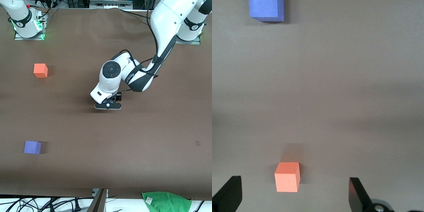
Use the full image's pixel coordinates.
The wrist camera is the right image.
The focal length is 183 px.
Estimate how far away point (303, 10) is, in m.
0.423
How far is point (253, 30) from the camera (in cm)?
44.7
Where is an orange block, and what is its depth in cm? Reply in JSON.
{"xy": [286, 176], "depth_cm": 51.2}
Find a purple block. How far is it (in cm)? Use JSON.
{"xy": [266, 8], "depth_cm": 37.2}
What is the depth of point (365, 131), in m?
0.509
